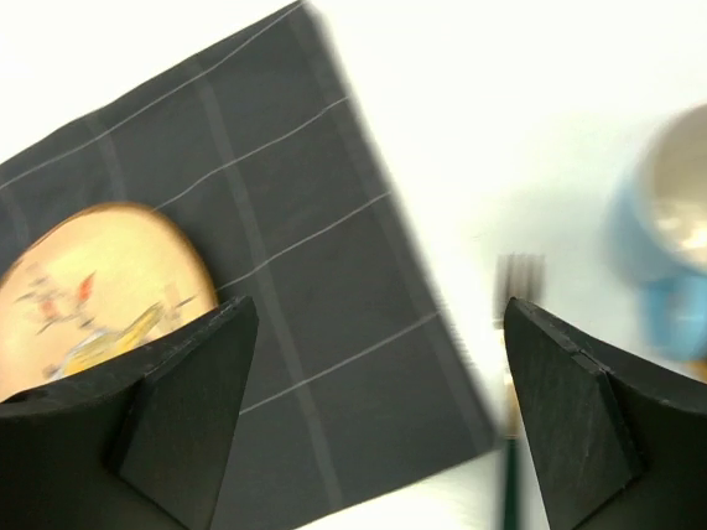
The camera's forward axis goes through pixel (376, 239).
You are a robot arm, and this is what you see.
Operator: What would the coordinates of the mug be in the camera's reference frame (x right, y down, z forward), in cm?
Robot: [19.3, -0.5, 29.4]
